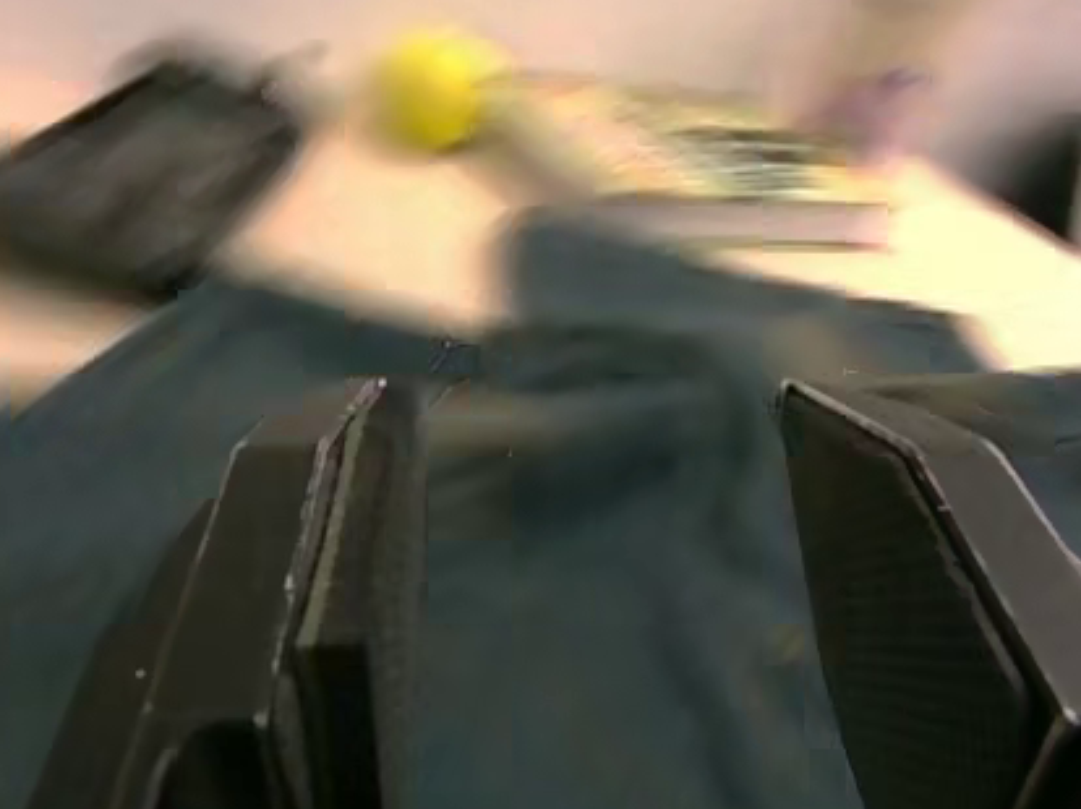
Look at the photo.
Query: Compute the norm of the vector from the denim shorts to the book. Tell me briefly.
Result: Looks like 0.379 m.
Query: Estimate the camera's range to the yellow ball. Tell me briefly.
Result: Roughly 0.564 m.
Query: Let's figure out how wide the yellow ball is. Tell me briefly.
Result: 0.068 m wide.
